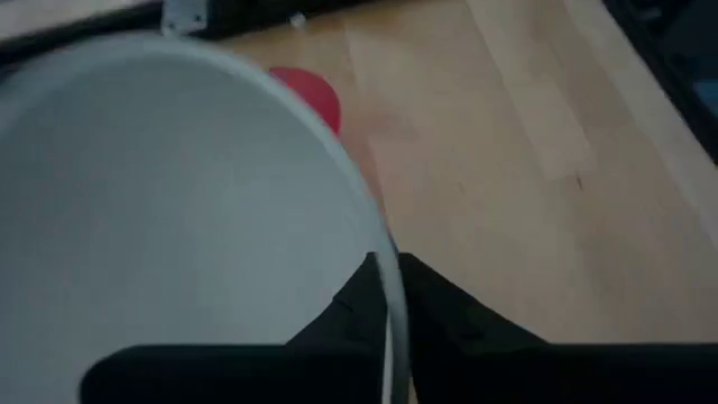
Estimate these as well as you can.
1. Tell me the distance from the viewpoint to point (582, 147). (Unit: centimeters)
Approx. 29.3 centimeters.
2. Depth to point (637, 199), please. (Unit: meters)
Approx. 0.270 meters.
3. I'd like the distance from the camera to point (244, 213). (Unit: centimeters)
Approx. 13.9 centimeters.
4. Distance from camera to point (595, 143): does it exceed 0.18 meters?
Yep.
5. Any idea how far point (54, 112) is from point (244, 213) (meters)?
Approx. 0.080 meters.
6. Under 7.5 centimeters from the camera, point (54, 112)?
Nope.
